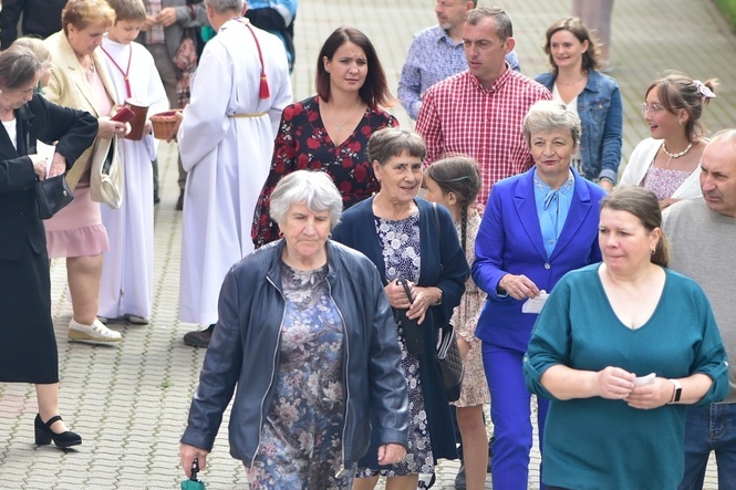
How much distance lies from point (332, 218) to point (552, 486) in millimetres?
1411

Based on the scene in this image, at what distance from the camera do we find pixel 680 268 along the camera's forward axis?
38.4 ft

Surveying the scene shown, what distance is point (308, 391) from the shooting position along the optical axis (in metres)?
11.0

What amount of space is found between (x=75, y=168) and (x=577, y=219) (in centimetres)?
596

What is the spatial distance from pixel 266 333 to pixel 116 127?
7276 mm

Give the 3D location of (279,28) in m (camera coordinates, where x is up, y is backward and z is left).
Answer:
(1.73, -23.98, 0.71)

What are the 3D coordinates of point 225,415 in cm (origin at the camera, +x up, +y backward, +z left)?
(-95, -1679, 80)

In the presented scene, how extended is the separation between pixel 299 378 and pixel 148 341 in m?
8.66

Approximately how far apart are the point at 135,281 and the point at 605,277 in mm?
9779

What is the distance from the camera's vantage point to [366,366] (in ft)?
36.8

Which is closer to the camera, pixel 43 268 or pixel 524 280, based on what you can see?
pixel 524 280

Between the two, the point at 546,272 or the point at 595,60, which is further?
the point at 595,60

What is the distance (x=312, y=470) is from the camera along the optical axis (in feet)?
37.0

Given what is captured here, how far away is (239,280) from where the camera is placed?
10946 mm

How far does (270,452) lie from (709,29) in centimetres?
3188

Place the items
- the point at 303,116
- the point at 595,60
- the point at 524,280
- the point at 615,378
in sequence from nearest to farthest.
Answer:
1. the point at 615,378
2. the point at 524,280
3. the point at 303,116
4. the point at 595,60

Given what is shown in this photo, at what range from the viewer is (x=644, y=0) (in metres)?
46.6

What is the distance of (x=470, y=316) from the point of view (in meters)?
14.3

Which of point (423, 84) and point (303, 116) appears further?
point (423, 84)

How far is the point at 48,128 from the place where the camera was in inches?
620

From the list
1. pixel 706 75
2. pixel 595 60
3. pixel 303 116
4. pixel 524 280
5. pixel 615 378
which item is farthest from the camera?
pixel 706 75

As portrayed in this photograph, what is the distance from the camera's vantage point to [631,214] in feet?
33.8

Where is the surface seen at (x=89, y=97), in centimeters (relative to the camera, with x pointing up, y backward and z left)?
(89, -1828, 169)
